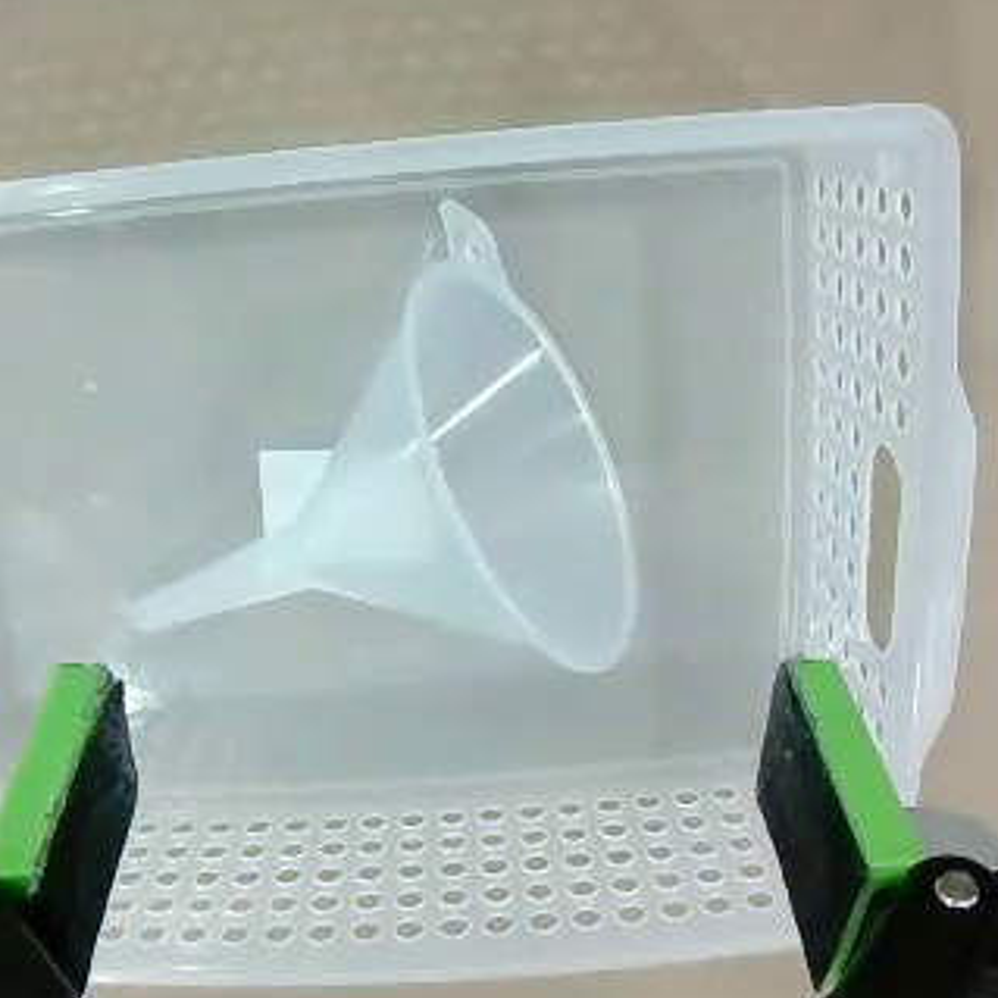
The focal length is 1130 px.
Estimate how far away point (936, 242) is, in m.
0.225
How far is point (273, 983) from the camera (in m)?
0.275
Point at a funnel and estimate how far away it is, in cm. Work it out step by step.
Pixel: (464, 505)
Endpoints: (336, 445), (611, 662)
Size in pixels = √((611 − 336)² + (662 − 445)²) = 350 px
Real size ≈ 10.5 cm
Depth = focal length × real size / size in pixels = 1130 × 10.5 / 350 = 33.9 cm
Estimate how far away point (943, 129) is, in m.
0.216
